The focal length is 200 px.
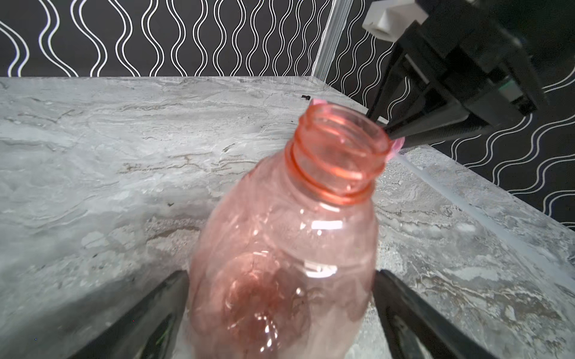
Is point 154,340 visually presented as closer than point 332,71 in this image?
Yes

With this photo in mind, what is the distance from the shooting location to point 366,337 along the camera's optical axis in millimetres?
138

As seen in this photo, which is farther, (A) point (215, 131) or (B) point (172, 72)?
(B) point (172, 72)

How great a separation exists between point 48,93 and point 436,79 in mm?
392

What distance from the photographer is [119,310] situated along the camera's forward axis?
0.116 m

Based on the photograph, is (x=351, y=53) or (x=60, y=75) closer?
(x=60, y=75)

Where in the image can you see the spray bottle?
(279,248)

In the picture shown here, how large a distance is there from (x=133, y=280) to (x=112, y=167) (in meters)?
0.107

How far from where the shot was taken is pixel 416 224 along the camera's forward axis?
0.773 feet

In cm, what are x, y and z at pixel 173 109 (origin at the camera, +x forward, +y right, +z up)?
(27.8, -15.1, 7.8)

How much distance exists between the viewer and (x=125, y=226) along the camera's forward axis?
15.0cm

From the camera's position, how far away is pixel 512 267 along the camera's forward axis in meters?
0.225

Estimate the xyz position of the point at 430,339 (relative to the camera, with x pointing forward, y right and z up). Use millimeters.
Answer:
(62, 46, -50)

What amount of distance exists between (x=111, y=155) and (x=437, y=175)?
451mm

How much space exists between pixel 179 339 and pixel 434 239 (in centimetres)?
25.4

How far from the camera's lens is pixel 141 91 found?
0.948 ft

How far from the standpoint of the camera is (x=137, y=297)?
0.122 metres

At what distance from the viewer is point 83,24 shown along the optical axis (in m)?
0.268
